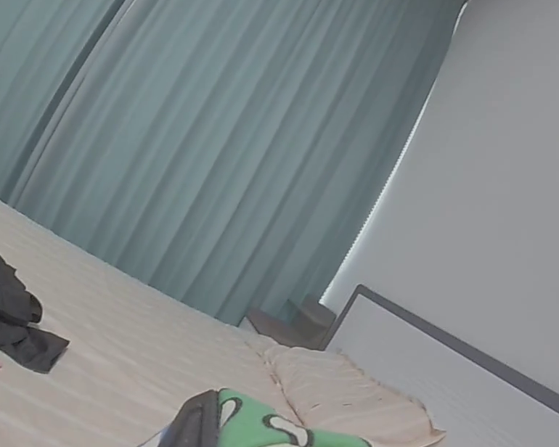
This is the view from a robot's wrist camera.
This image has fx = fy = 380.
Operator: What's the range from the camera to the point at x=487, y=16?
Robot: ~1.96 m
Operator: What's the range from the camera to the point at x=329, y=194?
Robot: ~2.11 m
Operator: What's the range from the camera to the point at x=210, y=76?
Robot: ~1.83 m
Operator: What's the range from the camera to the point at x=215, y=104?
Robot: ~1.86 m
